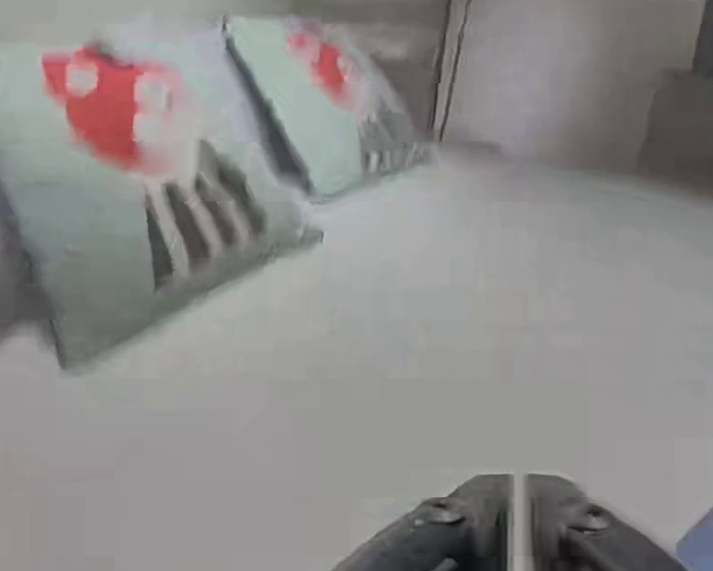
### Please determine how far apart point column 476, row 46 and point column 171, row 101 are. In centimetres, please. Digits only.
243.0

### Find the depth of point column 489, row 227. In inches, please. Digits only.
34.0

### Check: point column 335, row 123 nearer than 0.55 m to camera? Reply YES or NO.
NO

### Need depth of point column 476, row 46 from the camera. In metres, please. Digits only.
2.644

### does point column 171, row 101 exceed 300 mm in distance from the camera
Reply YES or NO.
YES

